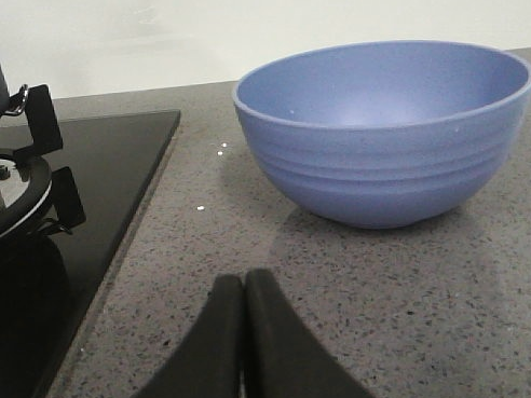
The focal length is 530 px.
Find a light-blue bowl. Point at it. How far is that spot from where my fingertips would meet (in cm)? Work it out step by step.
Where the fingertips would meet: at (249, 311), depth ≈ 11.7 cm
Light-blue bowl: at (379, 135), depth ≈ 21.2 cm
Ahead = object depth - fingertip depth = 21.2 - 11.7 = 9.5 cm
Right of the fingertips ≈ 5.3 cm
Down from the fingertips ≈ -4.5 cm
Straight-line distance = √(ahead² + right² + down²) = √(9.5² + 5.3² + (-4.5)²) = 11.8 cm
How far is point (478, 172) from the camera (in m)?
0.234
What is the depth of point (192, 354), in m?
0.081
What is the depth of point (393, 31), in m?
0.573
